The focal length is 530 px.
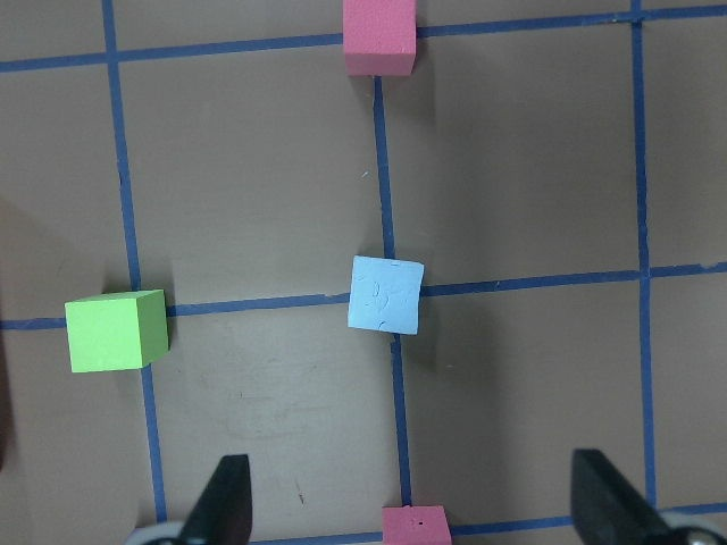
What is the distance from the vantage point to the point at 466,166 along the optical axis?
1.657ft

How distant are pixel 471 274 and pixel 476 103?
6.41 inches

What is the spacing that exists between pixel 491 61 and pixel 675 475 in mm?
441

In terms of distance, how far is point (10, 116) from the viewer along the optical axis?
1.646 ft

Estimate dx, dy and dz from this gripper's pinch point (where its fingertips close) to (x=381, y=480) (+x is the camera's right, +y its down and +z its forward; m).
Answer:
(0.001, 0.153, 0.369)

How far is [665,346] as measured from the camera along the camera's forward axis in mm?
504

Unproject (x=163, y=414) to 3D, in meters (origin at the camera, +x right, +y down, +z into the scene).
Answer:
(-0.206, 0.144, 0.525)

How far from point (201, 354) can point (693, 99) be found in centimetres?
53.0

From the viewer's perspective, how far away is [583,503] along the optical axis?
0.137 m

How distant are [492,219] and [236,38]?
29.8 centimetres

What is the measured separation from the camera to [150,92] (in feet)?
1.643

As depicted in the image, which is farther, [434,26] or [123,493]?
[123,493]

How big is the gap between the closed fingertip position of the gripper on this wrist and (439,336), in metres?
0.362

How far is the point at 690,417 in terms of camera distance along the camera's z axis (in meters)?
0.510

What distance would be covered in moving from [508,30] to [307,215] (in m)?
0.258

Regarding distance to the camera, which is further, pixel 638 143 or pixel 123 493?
pixel 123 493

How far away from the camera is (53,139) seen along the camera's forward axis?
0.504 metres

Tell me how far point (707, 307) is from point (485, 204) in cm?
23.3

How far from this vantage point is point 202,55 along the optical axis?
498mm

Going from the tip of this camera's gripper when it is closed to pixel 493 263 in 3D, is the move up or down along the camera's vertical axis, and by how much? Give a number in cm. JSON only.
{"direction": "up", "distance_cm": 6.6}

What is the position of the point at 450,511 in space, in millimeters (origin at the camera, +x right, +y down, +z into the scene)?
(83, 242, 529)

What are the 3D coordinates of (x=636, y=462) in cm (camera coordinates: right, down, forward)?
(26.4, 18.8, 51.5)

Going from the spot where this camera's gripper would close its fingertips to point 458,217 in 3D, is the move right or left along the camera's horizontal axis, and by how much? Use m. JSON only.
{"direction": "right", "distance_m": 0.075}

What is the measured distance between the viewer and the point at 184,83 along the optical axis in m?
0.500

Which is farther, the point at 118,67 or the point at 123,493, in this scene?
the point at 123,493
